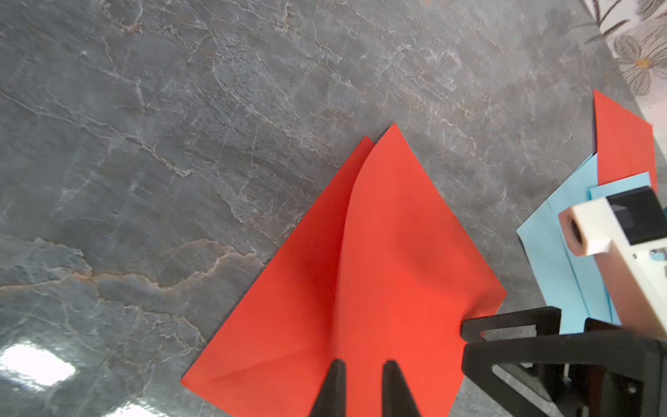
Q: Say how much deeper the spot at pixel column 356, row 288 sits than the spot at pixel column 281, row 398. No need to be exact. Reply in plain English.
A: I'd say 13 centimetres.
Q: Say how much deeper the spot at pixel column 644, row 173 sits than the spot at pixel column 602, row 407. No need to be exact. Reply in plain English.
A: I'd say 29 centimetres.
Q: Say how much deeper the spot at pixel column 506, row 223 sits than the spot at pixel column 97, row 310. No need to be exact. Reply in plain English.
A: I'd say 12 centimetres.
